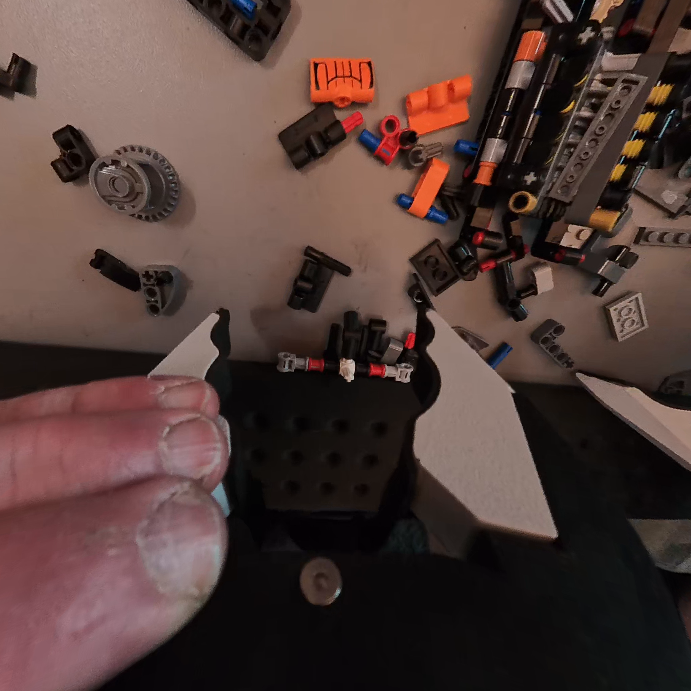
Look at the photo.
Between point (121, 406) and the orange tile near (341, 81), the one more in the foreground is point (121, 406).
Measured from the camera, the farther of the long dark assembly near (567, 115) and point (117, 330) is point (117, 330).
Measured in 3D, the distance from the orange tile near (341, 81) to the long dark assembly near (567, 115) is 8.0 cm.
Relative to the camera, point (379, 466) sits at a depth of 20.1 cm.
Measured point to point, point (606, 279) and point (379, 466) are 15.1 cm apart.
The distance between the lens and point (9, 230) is 13.8 cm.
